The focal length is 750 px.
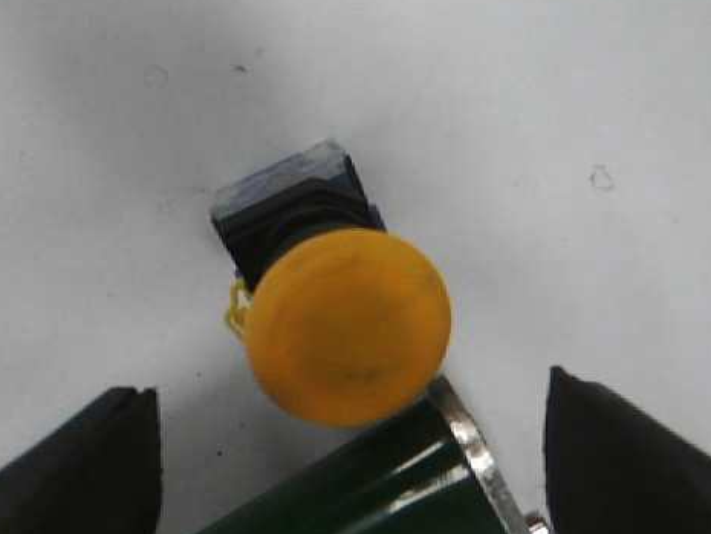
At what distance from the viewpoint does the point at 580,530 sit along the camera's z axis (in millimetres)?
111

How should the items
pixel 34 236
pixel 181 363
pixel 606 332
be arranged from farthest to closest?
pixel 606 332 → pixel 181 363 → pixel 34 236

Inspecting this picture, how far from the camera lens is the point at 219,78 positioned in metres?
0.187

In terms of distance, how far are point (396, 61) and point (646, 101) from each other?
0.248ft

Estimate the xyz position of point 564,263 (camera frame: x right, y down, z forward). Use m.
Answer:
(0.064, -0.001, 0.228)

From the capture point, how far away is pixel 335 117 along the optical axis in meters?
0.197

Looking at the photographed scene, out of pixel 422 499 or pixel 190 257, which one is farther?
pixel 190 257

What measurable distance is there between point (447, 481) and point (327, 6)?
0.117m

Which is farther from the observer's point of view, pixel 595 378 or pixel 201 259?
pixel 595 378

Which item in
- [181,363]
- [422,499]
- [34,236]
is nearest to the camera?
[422,499]

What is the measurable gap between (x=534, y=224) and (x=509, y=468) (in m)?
0.084

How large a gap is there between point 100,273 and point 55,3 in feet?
0.217

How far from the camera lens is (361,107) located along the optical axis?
0.648ft

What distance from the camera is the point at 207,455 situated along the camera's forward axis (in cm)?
22.1

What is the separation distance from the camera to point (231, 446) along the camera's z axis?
0.222 m

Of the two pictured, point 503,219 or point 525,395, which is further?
point 525,395

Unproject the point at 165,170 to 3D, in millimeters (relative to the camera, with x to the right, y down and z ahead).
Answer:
(-48, -25, 191)

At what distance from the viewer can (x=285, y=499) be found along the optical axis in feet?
0.533

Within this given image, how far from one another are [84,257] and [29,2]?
2.45 inches

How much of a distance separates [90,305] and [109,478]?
108 mm

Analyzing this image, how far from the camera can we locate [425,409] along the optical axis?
6.45 inches

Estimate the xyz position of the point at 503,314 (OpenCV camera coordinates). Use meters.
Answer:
(0.045, 0.014, 0.229)

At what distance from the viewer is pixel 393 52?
0.195m
